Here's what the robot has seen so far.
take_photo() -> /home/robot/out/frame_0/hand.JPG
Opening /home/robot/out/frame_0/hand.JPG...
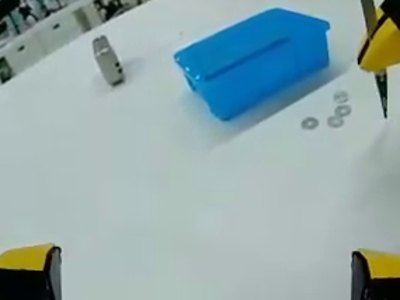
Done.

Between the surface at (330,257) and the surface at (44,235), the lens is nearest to the surface at (330,257).
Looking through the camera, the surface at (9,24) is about 4.307 m away.
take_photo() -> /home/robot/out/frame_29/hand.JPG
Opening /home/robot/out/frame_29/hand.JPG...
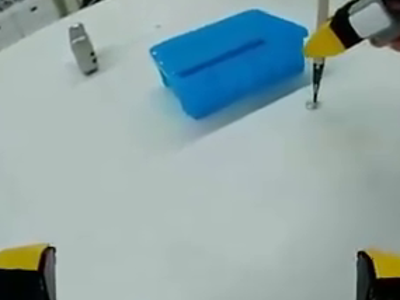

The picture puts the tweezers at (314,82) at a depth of 0.271 m.
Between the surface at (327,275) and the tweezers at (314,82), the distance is 0.183 m.
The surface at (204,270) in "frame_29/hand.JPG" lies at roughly 0.199 m from the camera.
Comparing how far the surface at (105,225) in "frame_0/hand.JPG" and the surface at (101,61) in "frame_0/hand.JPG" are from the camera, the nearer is the surface at (105,225) in "frame_0/hand.JPG".
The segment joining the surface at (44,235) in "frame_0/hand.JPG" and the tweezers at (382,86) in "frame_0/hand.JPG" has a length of 0.354 m.
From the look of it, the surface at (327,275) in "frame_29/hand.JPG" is 0.172 m from the camera.
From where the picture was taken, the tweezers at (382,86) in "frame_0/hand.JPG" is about 0.199 m away.
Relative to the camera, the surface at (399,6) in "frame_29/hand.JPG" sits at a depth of 0.160 m.
